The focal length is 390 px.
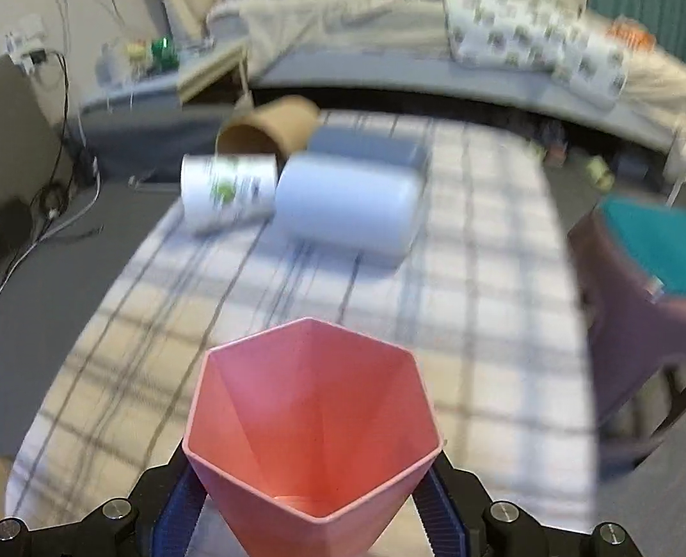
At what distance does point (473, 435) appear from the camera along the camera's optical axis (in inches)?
8.49

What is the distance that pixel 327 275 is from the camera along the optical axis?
31.1 cm

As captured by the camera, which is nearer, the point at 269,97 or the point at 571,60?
the point at 571,60

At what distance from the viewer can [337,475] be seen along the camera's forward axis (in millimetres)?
138

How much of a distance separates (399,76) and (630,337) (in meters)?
1.183

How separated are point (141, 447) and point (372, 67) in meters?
1.387

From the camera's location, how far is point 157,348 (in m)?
0.267

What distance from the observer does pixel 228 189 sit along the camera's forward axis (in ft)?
1.053

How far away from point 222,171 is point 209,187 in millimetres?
18

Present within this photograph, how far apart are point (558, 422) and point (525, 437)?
28 millimetres

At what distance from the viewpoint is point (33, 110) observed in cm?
67.2

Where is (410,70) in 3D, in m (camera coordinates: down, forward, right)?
(-0.740, 1.248, 0.247)

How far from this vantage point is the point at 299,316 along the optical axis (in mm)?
282

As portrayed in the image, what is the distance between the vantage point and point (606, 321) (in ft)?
1.386

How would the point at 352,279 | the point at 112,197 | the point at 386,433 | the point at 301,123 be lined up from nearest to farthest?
the point at 386,433, the point at 352,279, the point at 301,123, the point at 112,197

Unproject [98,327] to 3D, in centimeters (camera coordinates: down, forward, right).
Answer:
(3.5, 28.2, -20.2)

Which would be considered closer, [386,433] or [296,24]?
[386,433]
